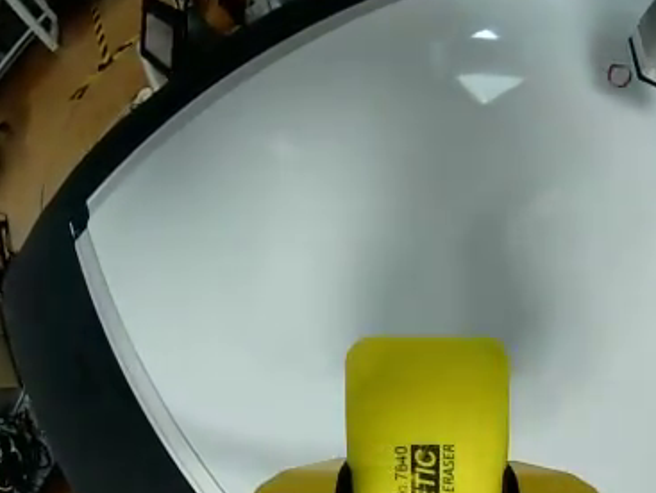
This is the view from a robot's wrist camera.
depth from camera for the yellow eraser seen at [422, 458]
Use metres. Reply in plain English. From the look of it, the yellow eraser seen at [422, 458] is 0.085 m from the camera.
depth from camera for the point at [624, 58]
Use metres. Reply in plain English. From the look of it, the point at [624, 58] is 0.198 m from the camera.
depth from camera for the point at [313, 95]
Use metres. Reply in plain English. From the look of it, the point at [313, 95] is 0.227 m from the camera.
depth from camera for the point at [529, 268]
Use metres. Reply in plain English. From the look of it, the point at [529, 268] is 0.173 m from the camera.
